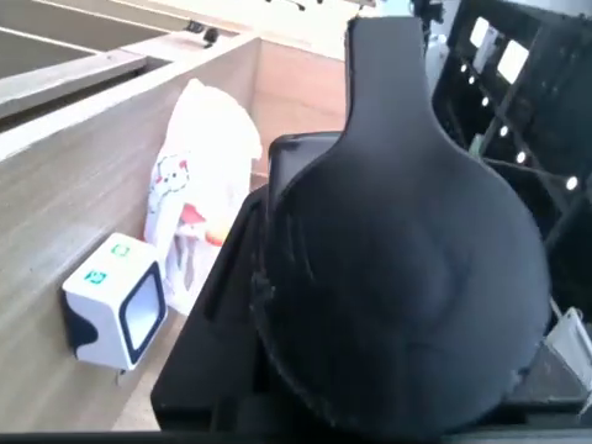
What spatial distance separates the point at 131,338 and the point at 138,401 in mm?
304

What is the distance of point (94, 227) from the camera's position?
44.3cm

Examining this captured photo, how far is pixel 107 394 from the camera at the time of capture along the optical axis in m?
0.62

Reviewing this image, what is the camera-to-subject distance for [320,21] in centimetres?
111.9

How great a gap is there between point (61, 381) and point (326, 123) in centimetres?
75.2

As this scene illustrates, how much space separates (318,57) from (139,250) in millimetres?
656

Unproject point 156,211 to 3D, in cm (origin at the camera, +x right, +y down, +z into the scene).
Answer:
(-17.7, -1.4, 51.1)

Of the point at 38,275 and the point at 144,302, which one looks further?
the point at 144,302

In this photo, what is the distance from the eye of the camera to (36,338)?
1.286ft

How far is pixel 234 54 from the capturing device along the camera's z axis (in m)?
0.76

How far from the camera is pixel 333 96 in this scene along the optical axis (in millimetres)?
950

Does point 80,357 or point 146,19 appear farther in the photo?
point 146,19

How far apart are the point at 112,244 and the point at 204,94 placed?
22.9 cm

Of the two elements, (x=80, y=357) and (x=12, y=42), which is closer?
(x=80, y=357)

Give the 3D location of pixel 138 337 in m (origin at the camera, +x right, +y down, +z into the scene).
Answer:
(-0.172, 0.126, 0.440)

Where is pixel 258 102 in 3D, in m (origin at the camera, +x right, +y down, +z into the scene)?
(-0.092, -0.293, 0.986)

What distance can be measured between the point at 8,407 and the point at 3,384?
36 mm

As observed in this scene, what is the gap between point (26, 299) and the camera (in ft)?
1.19

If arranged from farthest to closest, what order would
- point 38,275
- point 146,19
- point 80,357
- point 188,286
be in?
point 146,19, point 188,286, point 80,357, point 38,275

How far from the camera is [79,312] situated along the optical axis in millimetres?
400

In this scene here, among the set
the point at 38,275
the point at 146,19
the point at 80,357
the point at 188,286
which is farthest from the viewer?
the point at 146,19

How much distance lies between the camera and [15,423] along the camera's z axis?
40.1 cm

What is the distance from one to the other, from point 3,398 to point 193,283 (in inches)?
11.38
